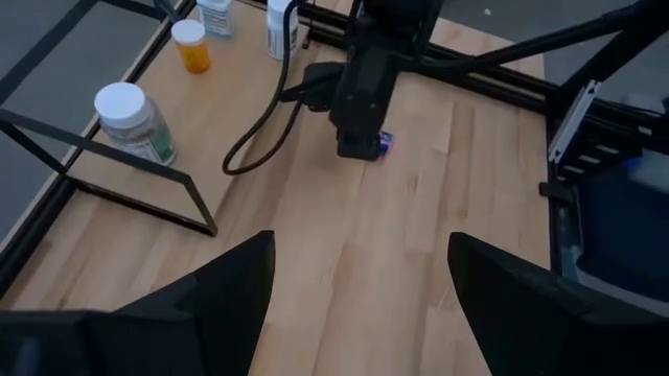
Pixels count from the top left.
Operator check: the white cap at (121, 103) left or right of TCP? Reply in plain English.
For alignment with the white cap at (121, 103), the direction of travel is left.
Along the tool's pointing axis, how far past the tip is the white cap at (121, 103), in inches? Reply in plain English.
Along where the gripper points, the separation between its tips and the white cap at (121, 103) is 10.7 inches.
